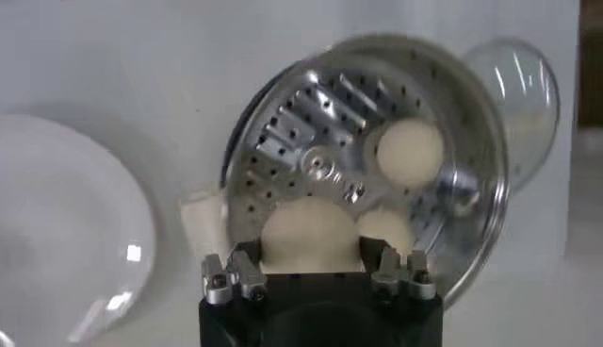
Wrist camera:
Q1. Given the spot at (415, 278) and the spot at (399, 170), return the one closer to the camera.
a: the spot at (399, 170)
b: the spot at (415, 278)
A1. b

Q2. What's the z-distance of the spot at (557, 18) from the camera?
a: 2.578 m
b: 0.268 m
c: 1.211 m
d: 0.569 m
A2. d

Q3. distance from camera to the spot at (569, 68)?
a: 0.598 m
b: 0.970 m
A3. a

